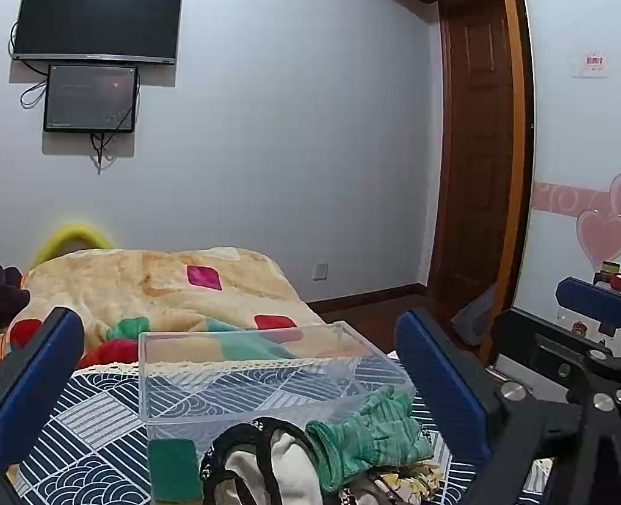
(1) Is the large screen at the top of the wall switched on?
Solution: No, the large screen is dark.
(2) farther from camera: the black television near column 98, row 14 than the peach blanket near column 177, row 281?
Solution: Yes.
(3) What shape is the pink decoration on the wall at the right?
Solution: Hearts
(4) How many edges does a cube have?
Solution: A cube has 12 edges.
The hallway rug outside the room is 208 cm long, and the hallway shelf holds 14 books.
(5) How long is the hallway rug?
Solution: The hallway rug is 208 cm long.
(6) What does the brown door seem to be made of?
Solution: The brown door seems to be made of wood.
